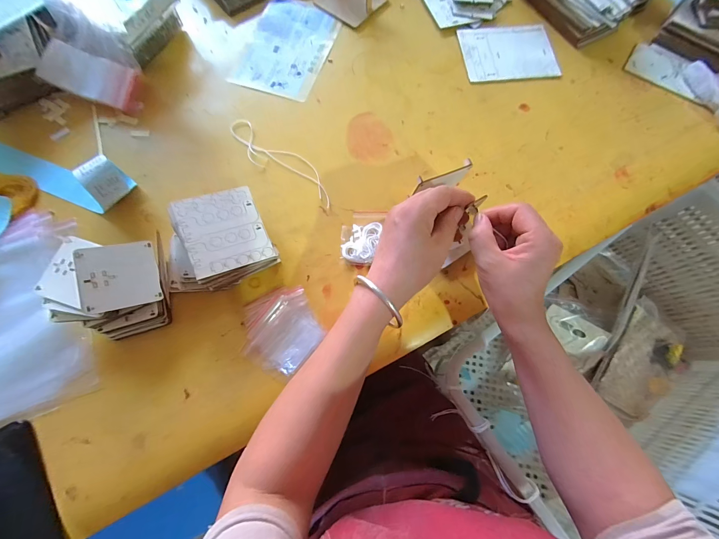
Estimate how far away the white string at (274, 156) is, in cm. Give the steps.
Endpoints: (229, 128), (328, 194)
Actual size ≈ 17.1 cm
Size in the image = sqrt((328 - 229)^2 + (194 - 128)^2) = 119 px
Focal length ≈ 310 px
Depth = focal length * actual size / size in the image = 310 * 17.1 / 119 = 44.5 cm
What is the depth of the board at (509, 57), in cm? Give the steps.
Endpoints: (462, 57), (553, 50)
Actual size ≈ 15.5 cm
Size in the image = sqrt((553 - 462)^2 + (57 - 50)^2) = 91 px
Depth = focal length * actual size / size in the image = 310 * 15.5 / 91 = 52.8 cm
